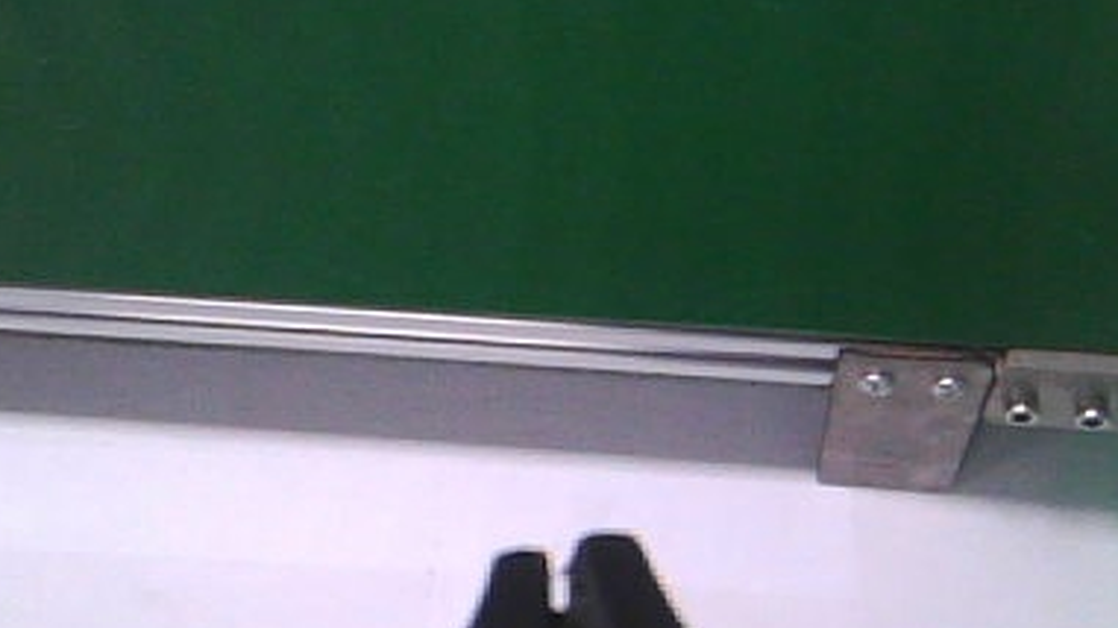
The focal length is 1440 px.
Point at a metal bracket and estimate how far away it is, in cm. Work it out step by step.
Position in the image: (905, 403)
Opposite edges: (828, 413), (978, 423)
Apparent size = √((978 - 828)² + (423 - 413)²) = 150 px
Actual size ≈ 3.4 cm
Distance = focal length × actual size / apparent size = 1440 × 3.4 / 150 = 32.6 cm
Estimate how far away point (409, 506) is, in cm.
37.5
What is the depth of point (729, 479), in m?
0.374
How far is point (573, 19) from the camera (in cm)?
36.6
